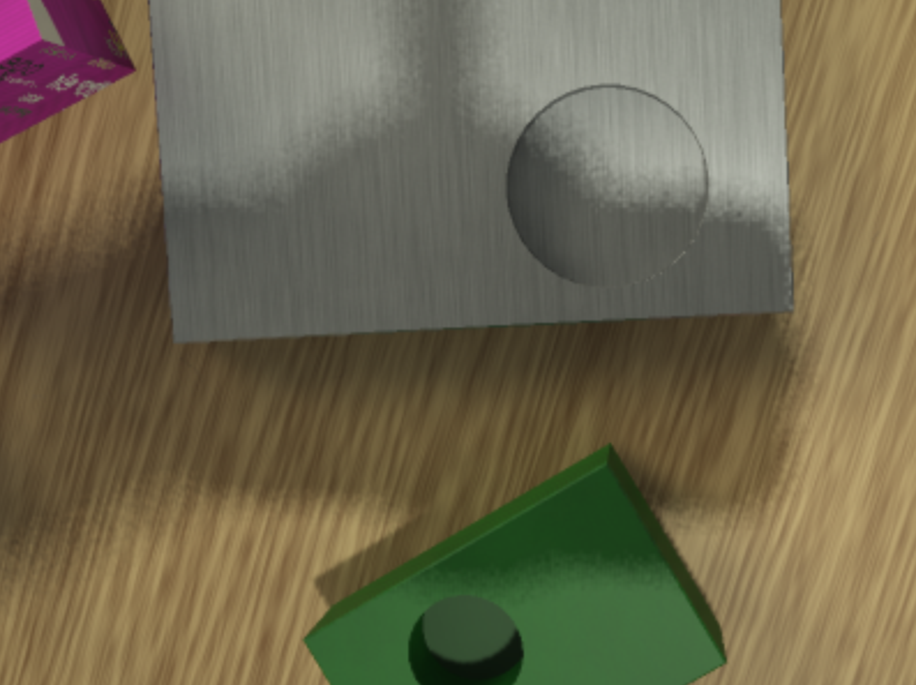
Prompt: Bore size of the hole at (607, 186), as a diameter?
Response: 4.4 centimetres

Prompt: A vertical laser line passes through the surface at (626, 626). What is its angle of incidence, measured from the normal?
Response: 0 deg

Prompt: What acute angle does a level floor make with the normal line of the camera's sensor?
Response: 82 deg

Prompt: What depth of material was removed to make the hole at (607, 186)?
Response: 0.8 centimetres

